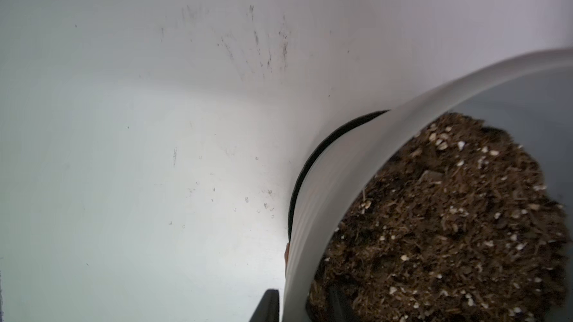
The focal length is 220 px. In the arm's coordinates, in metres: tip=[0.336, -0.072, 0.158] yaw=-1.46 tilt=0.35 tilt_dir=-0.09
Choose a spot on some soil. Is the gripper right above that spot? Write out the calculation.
Soil: at (444, 259)
Spot straight below the gripper: (305, 299)
Gap right in the image: about 0.100 m
Gap up in the image: about -0.010 m, after correcting for the viewing angle (in raw pixels, the point is above the landing spot)
Image right, in the arm's axes = (cos(yaw), sin(yaw)) = (cos(-1.46), sin(-1.46)) = (0.111, -0.994)
Image up, in the arm's axes = (-sin(yaw), cos(yaw)) = (0.994, 0.111)
Move = gap right * image right + gap up * image up = 0.100 * (0.111, -0.994) + (-0.010) * (0.994, 0.111) = (0.001, -0.101) m
Target = tip + move = (0.336, -0.072) + (0.001, -0.101) = (0.337, -0.173) m
Length of the move = sqrt(0.001^2 + (-0.101)^2) = 0.101 m
Lined up (within 0.02 m)? 0.101 >= 0.02, so no
